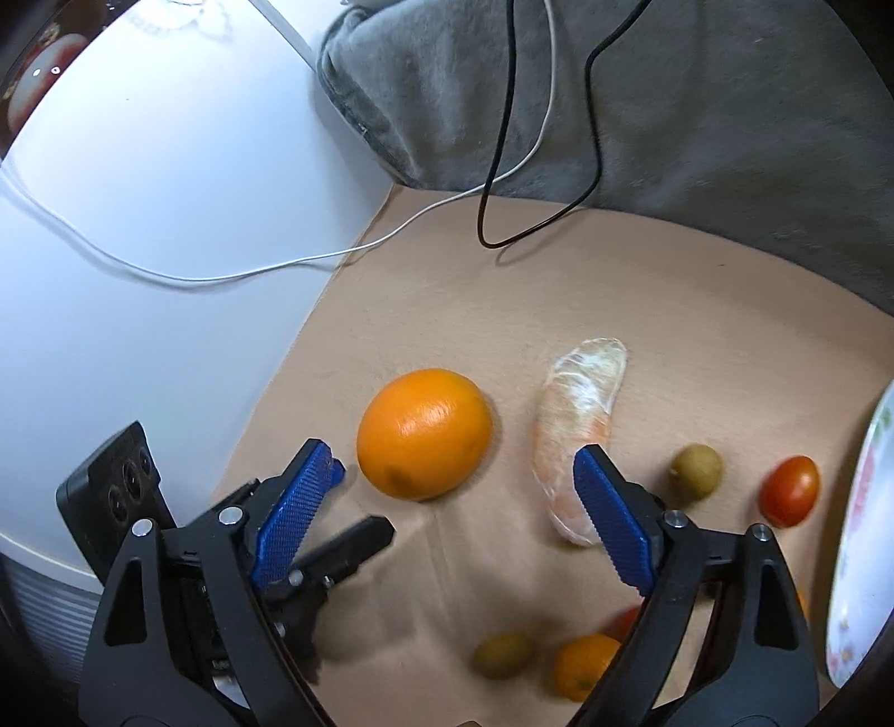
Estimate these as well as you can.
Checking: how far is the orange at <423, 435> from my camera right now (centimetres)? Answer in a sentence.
Looking through the camera, the orange at <423, 435> is about 15.2 centimetres away.

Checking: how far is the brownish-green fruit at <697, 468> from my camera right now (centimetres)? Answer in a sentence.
Looking through the camera, the brownish-green fruit at <697, 468> is about 10.9 centimetres away.

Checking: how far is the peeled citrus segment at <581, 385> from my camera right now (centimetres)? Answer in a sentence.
Looking through the camera, the peeled citrus segment at <581, 385> is about 15.8 centimetres away.

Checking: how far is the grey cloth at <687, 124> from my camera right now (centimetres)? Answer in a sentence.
Looking through the camera, the grey cloth at <687, 124> is about 11.9 centimetres away.

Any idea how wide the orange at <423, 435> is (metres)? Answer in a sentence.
The span of the orange at <423, 435> from edge to edge is 0.062 metres.

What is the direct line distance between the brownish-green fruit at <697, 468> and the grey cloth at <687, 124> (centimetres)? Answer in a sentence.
The actual distance between the brownish-green fruit at <697, 468> and the grey cloth at <687, 124> is close to 16.9 centimetres.

